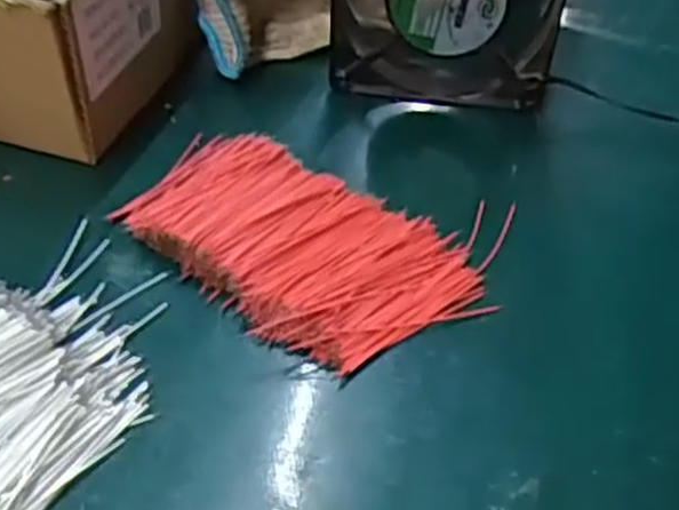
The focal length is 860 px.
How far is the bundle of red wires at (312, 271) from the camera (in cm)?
39.0
